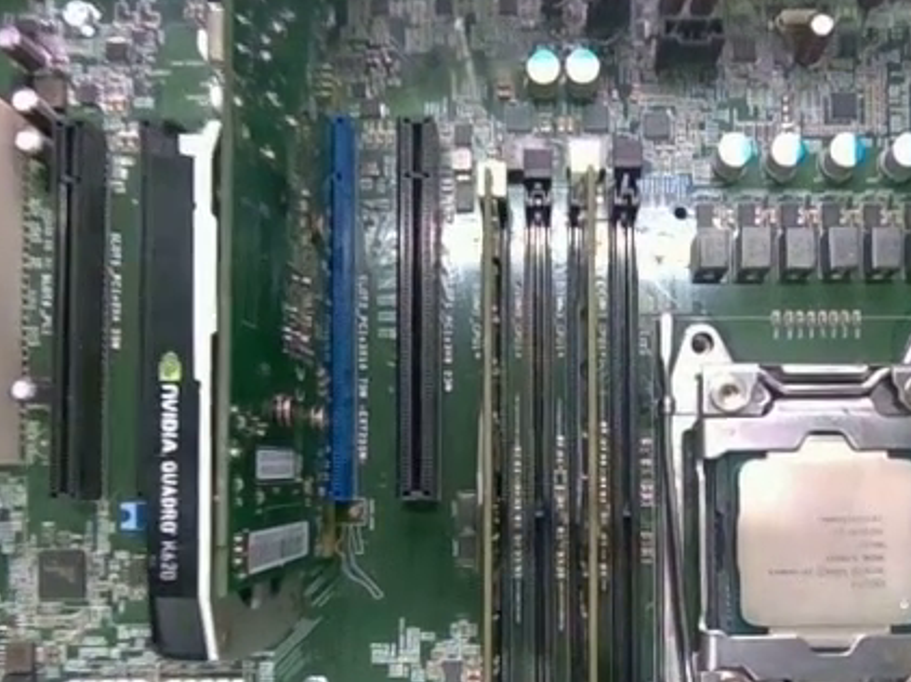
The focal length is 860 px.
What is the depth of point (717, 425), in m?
0.20
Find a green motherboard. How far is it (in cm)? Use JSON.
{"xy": [401, 650], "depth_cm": 20.4}
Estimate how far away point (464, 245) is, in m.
0.21
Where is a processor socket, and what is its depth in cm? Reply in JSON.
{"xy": [829, 533], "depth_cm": 19.8}
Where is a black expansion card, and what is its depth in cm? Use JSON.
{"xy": [178, 351], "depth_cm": 13.7}
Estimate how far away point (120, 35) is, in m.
0.21
